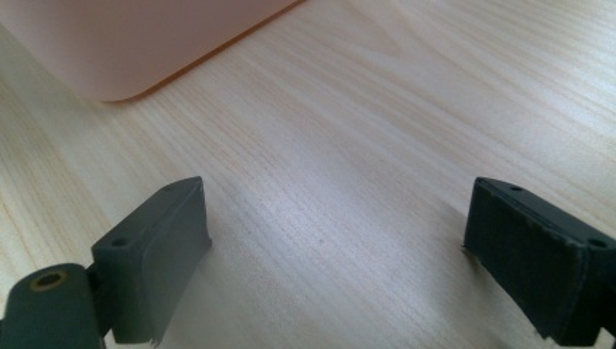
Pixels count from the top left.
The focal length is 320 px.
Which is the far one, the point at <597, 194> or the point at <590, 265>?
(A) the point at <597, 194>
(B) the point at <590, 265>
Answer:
(A) the point at <597, 194>
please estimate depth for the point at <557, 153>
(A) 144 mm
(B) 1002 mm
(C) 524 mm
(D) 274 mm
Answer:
(A) 144 mm
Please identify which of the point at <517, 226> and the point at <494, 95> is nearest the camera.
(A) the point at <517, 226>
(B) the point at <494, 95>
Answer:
(A) the point at <517, 226>
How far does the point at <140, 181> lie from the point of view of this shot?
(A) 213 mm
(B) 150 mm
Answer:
(B) 150 mm
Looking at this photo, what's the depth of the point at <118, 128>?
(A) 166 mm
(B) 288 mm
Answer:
(A) 166 mm
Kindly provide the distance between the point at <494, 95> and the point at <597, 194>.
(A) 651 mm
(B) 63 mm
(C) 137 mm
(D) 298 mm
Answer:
(B) 63 mm
